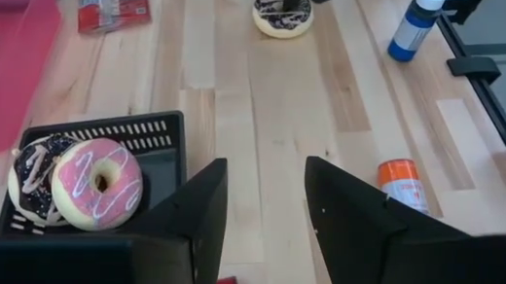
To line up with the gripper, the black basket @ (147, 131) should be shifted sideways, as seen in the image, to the right.
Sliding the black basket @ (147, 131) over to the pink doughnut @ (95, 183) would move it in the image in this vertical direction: down.
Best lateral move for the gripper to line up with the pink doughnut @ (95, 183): left.
